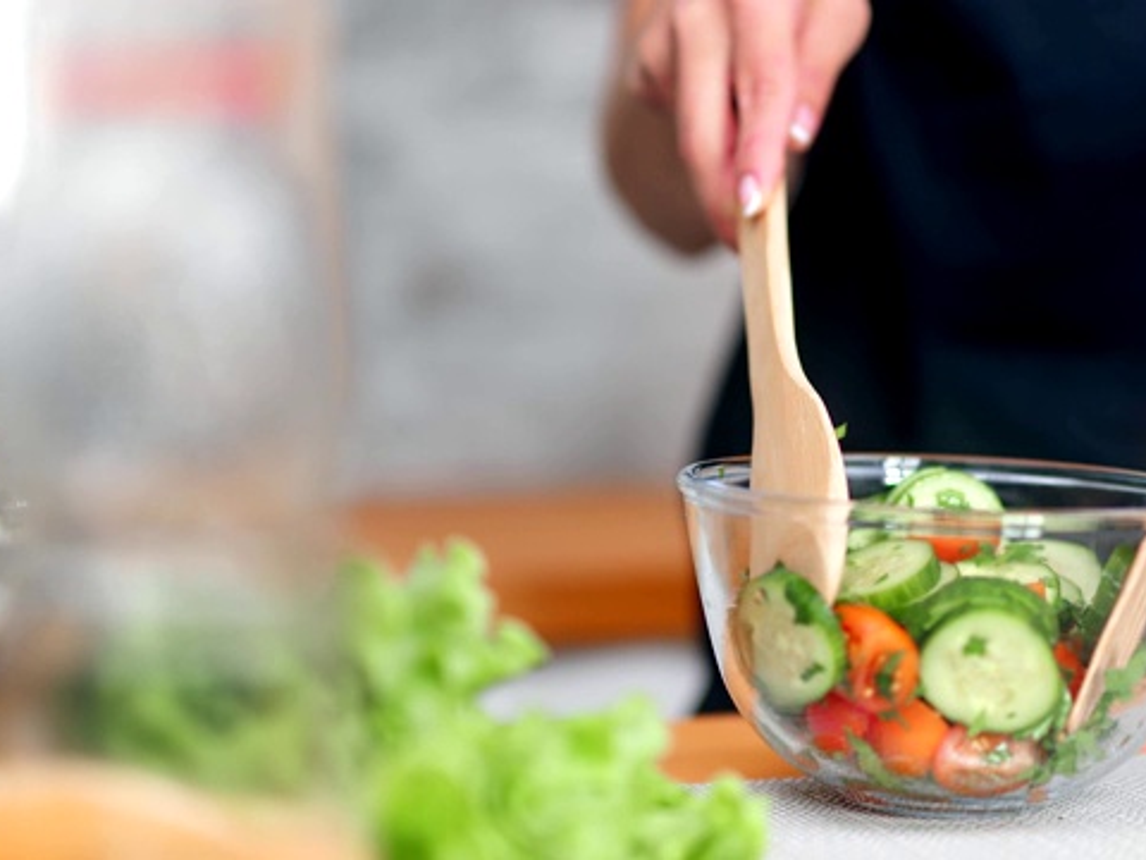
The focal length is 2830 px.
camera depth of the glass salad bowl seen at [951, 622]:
101 cm
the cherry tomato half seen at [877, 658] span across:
3 cm
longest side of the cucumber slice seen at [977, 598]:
5 cm
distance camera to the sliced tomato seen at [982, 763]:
103 cm
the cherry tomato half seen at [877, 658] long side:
4 cm
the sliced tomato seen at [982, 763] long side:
4 cm
